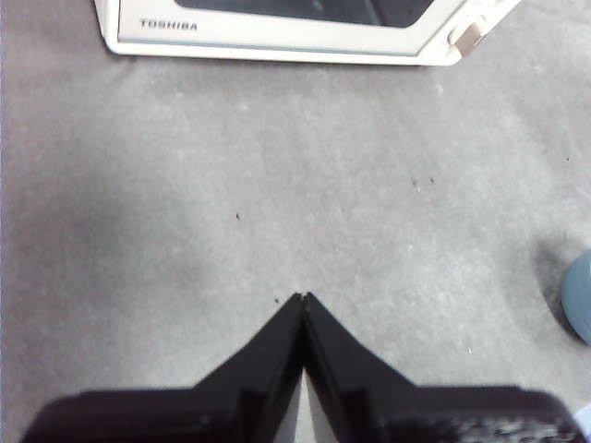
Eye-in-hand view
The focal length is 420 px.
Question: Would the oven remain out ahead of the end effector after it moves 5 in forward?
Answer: yes

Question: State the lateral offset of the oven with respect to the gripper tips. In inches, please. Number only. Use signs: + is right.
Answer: -0.8

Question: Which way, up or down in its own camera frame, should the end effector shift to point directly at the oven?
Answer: up

